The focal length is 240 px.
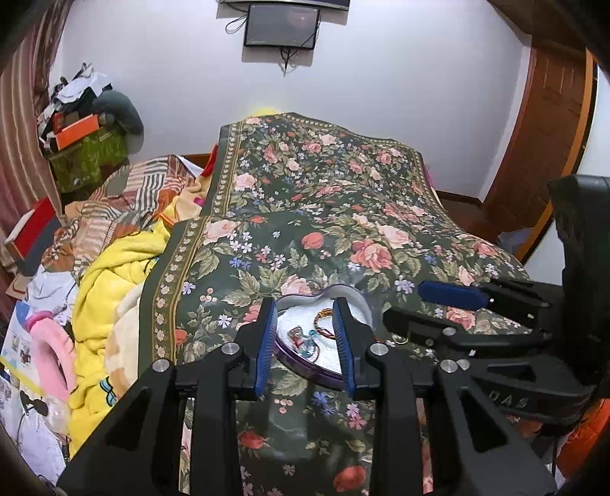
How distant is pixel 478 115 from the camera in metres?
1.325

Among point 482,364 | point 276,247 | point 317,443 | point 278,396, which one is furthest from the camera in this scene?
point 276,247

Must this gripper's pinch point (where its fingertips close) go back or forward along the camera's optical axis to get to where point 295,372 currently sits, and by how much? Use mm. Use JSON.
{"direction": "forward", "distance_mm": 63}

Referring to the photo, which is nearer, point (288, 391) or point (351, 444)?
point (351, 444)

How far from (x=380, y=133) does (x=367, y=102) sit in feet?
0.833

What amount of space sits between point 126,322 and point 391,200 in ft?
2.244

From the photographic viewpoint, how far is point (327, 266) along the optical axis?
28.2 centimetres

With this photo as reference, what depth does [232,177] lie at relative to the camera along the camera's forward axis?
0.515 m

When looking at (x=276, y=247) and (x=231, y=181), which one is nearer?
(x=276, y=247)

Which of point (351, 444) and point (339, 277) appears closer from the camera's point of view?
point (351, 444)

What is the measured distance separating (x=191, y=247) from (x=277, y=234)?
0.121 meters

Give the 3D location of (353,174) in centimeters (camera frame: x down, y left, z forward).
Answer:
(-20.4, -13.5, 64.8)

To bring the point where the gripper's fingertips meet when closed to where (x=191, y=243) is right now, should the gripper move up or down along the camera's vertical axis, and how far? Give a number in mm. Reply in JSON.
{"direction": "up", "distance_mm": 37}

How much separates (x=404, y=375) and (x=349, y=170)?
0.646m

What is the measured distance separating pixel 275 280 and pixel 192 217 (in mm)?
296

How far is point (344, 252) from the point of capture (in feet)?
0.955

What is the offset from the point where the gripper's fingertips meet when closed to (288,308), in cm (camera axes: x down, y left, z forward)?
(2.6, 1.7, 9.1)

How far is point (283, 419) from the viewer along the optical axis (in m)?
0.153

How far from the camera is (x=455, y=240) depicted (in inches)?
15.50

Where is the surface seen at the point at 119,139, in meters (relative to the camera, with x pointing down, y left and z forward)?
(-0.695, 1.225, 1.054)

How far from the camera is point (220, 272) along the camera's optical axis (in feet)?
0.841

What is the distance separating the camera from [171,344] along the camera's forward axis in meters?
0.198

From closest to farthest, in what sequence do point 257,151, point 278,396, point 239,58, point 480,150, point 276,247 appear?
point 278,396 < point 276,247 < point 257,151 < point 239,58 < point 480,150

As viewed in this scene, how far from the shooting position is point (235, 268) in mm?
266

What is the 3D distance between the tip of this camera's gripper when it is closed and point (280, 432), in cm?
11.9

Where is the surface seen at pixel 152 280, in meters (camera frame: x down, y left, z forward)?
(0.043, 0.190, 0.243)

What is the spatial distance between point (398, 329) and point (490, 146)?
2.377m
